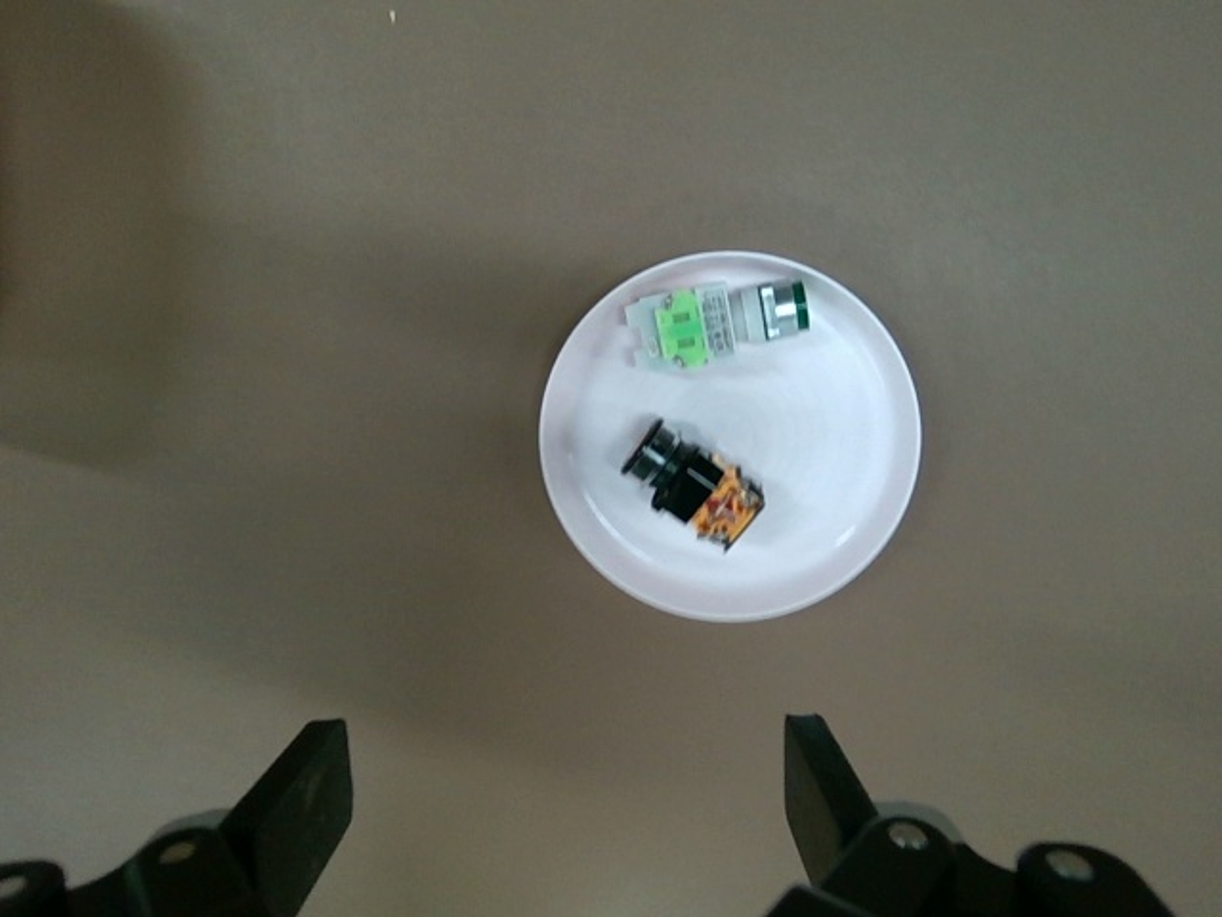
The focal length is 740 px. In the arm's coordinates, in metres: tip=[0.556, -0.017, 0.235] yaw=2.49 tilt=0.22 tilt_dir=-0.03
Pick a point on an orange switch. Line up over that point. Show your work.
Orange switch: at (692, 488)
Where the gripper would land: (663, 483)
Gap right in the image ≈ 0.014 m
Gap up in the image ≈ 0.000 m
Image right, in the arm's axes = (cos(yaw), sin(yaw)) = (cos(2.49), sin(2.49)) = (-0.795, 0.606)
Image up, in the arm's axes = (-sin(yaw), cos(yaw)) = (-0.606, -0.795)
Move = gap right · image right + gap up · image up = 0.014 · (-0.795, 0.606) + 0.000 · (-0.606, -0.795) = (-0.011, 0.008) m
Goal = tip + move = (0.556, -0.017) + (-0.011, 0.008) = (0.545, -0.009) m
Length of the move = √((-0.011)² + 0.008²) = 0.014 m
Lined up to begin with (within 0.02 m)? 0.014 < 0.02, so yes
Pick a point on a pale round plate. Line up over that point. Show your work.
Pale round plate: at (844, 444)
Where the gripper would land: (663, 483)
Gap right in the image ≈ 0.087 m
Gap up in the image ≈ 0.018 m
Image right, in the arm's axes = (cos(yaw), sin(yaw)) = (cos(2.49), sin(2.49)) = (-0.795, 0.606)
Image up, in the arm's axes = (-sin(yaw), cos(yaw)) = (-0.606, -0.795)
Move = gap right · image right + gap up · image up = 0.087 · (-0.795, 0.606) + 0.018 · (-0.606, -0.795) = (-0.080, 0.038) m
Goal = tip + move = (0.556, -0.017) + (-0.080, 0.038) = (0.476, 0.021) m
Length of the move = √((-0.080)² + 0.038²) = 0.089 m
Lined up to begin with (within 0.02 m)? 0.089 ≥ 0.02, so no
